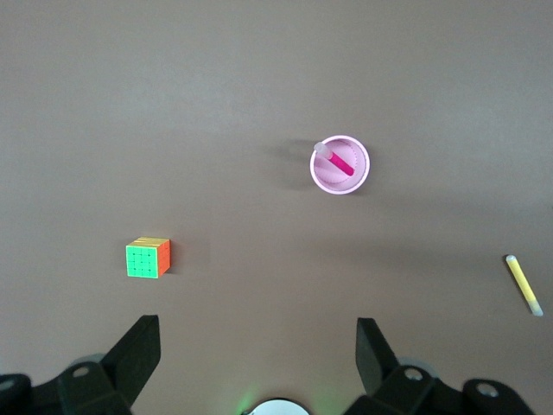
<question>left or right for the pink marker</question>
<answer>From what I can see, right.</answer>
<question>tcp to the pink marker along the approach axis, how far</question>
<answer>35 cm.</answer>
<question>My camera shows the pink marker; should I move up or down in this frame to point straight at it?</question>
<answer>It's up.</answer>
